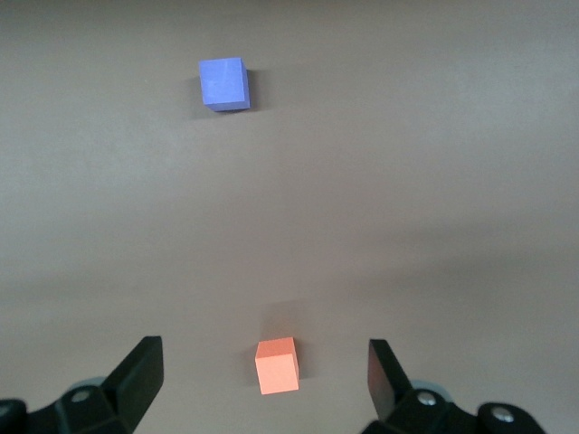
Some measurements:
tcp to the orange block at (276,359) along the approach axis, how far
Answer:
Roughly 36.9 cm.
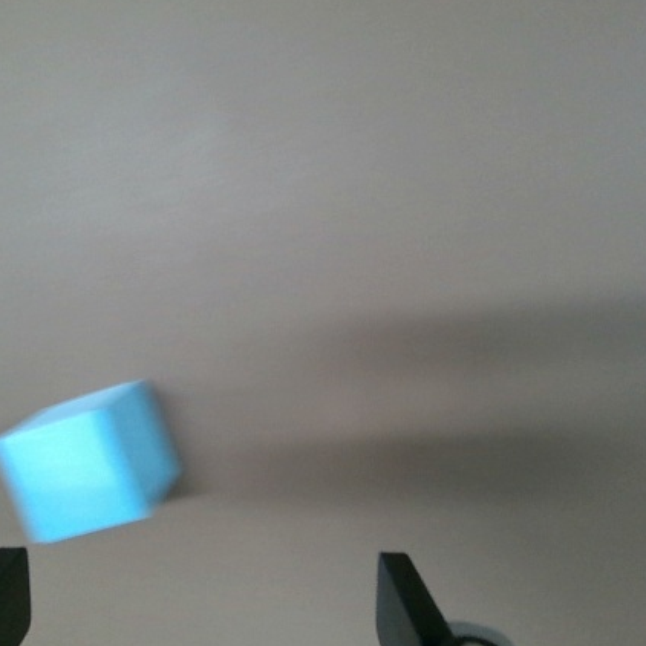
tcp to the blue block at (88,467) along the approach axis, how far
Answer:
Roughly 12.0 cm.
